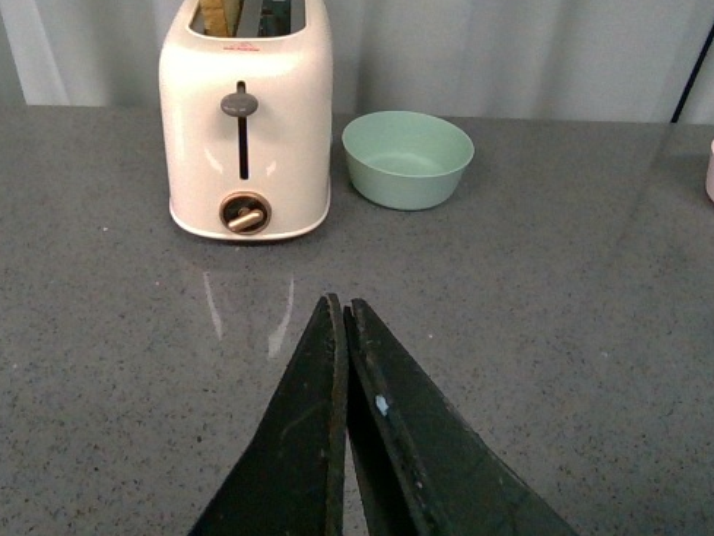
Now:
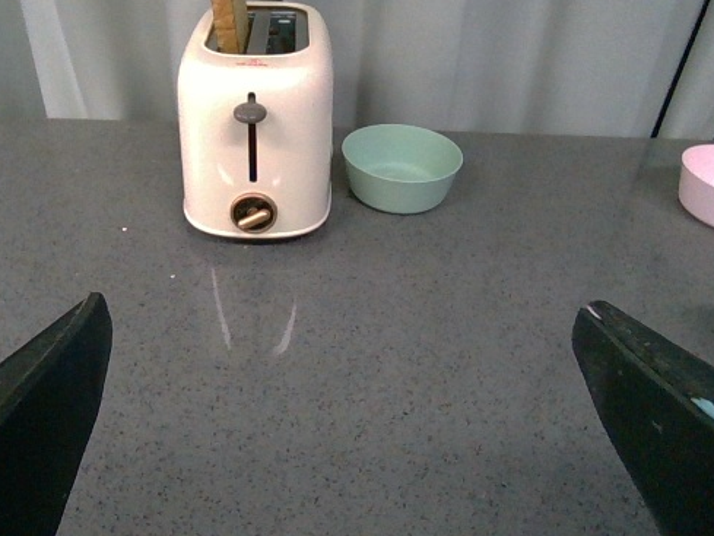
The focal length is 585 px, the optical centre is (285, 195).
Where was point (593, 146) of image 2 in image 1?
[610, 133]
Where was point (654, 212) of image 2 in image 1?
[680, 206]
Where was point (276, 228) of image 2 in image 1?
[270, 229]
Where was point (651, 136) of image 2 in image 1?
[672, 121]
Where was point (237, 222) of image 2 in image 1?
[227, 223]
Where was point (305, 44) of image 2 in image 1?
[302, 25]
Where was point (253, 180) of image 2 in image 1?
[244, 177]
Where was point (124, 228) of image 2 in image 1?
[105, 228]
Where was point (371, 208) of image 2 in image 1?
[374, 203]
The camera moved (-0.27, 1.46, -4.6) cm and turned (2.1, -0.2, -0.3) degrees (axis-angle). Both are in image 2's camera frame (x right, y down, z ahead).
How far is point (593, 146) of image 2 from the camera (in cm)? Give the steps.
Same point in image 1: (610, 133)
Lens distortion: small
Corrected for the turn = (610, 133) rotated by (-2.1, 0.2, 0.3) degrees = (612, 156)
Parallax in x = 612 − 593 = 19 px
Pixels from centre = 612 − 285 = 327 px
Depth = (focal length × move right − pixels from centre × move ahead) / parallax = (585 × (-0.27) − 327 × (-4.6)) / 19 = (-157.95 − (-1504.2)) / 19 = 1346.25 / 19 = 70.9 cm
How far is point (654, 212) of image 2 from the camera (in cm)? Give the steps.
Same point in image 1: (680, 206)
Lens distortion: small
Corrected for the turn = (680, 206) rotated by (-2.1, 0.2, 0.3) degrees = (683, 230)
Parallax in x = 683 − 654 = 29 px
Pixels from centre = 683 − 285 = 398 px
Depth = (focal length × move right − pixels from centre × move ahead) / parallax = (585 × (-0.27) − 398 × (-4.6)) / 29 = (-157.95 − (-1830.8)) / 29 = 1672.85 / 29 = 57.7 cm
